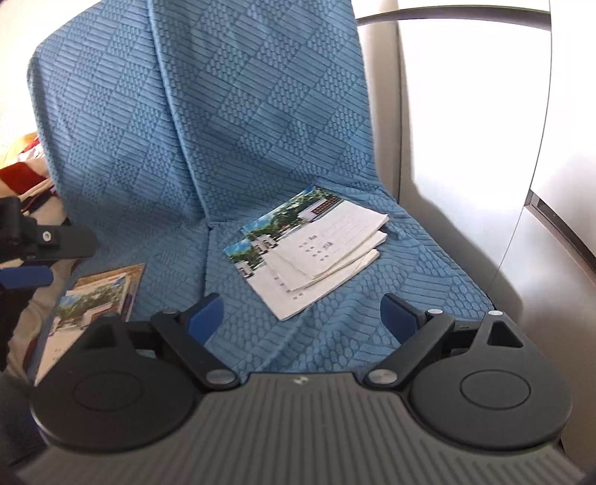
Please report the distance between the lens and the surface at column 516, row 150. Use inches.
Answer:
11.1 inches
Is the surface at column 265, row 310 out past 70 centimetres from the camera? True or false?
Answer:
false
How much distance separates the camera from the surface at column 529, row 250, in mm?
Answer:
299 millimetres
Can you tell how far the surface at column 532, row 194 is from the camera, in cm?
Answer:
27.5 centimetres
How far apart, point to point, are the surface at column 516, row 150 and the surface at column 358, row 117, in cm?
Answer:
27.4 centimetres
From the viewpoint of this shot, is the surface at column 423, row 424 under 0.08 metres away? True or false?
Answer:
true
